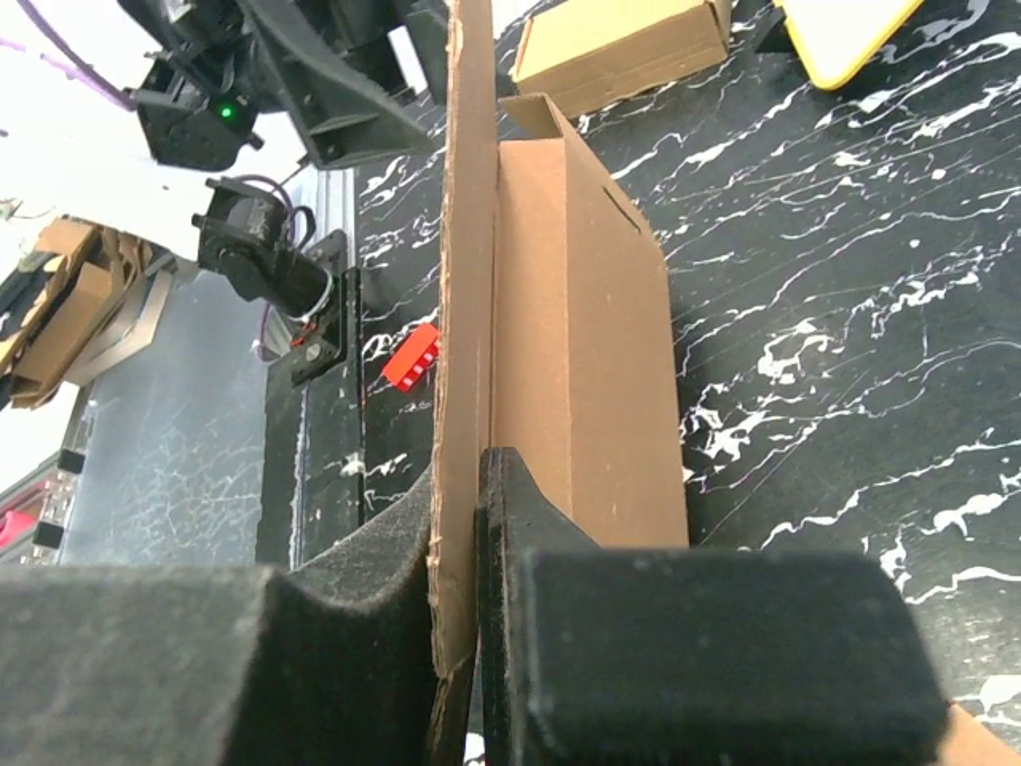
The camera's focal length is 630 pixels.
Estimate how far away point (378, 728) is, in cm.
6.1
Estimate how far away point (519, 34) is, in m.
0.71
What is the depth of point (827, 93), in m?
0.43
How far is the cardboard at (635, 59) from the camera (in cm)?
56.3
